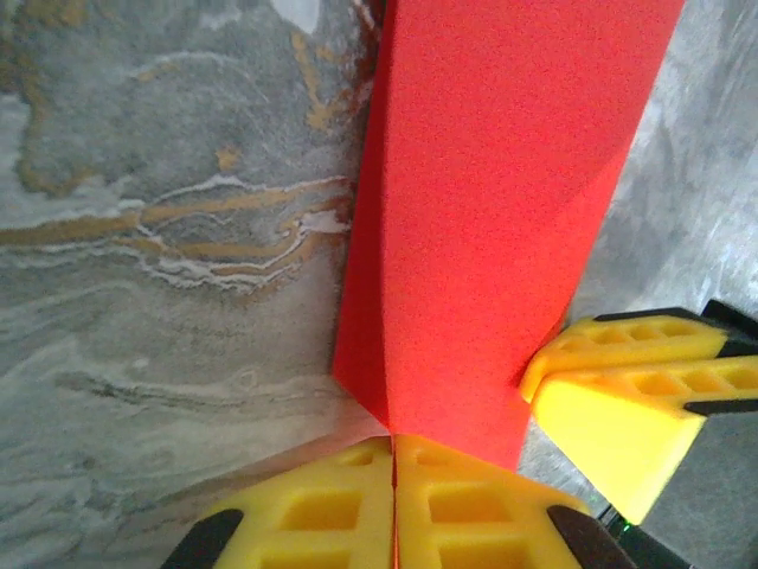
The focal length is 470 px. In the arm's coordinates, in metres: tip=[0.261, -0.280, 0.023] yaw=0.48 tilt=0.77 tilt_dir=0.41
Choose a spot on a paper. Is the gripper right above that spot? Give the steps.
Paper: pixel (498, 202)
Spot straight below the gripper: (358, 432)
Offset right in the picture ≈ 0.036 m
Offset up in the picture ≈ 0.043 m
Picture right, in the arm's axes = (cos(yaw), sin(yaw)) = (cos(0.48), sin(0.48)) = (0.887, 0.462)
Picture up, in the arm's axes = (-sin(yaw), cos(yaw)) = (-0.462, 0.887)
Move = offset right × picture right + offset up × picture up = 0.036 × (0.887, 0.462) + 0.043 × (-0.462, 0.887) = (0.012, 0.055) m
Target = tip + move = (0.261, -0.280) + (0.012, 0.055) = (0.273, -0.225) m
Distance to move = √(0.012² + 0.055²) = 0.056 m
Lined up (within 0.02 m)? 0.056 ≥ 0.02, so no
